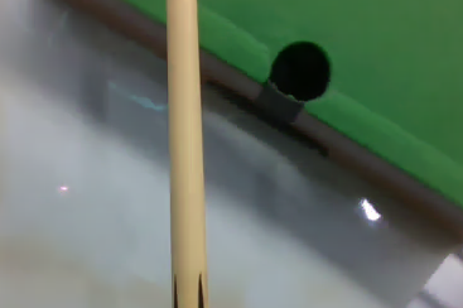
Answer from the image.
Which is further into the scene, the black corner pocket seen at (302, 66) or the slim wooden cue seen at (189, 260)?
The black corner pocket

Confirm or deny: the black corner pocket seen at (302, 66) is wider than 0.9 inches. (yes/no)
Yes

